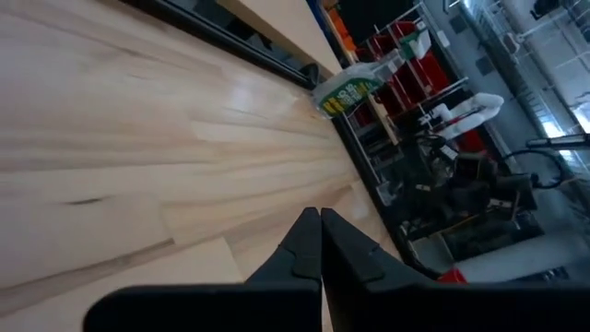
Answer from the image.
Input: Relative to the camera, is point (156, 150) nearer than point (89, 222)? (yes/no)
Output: no
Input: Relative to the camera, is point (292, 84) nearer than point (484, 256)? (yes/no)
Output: yes
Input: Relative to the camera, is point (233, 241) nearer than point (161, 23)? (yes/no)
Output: yes
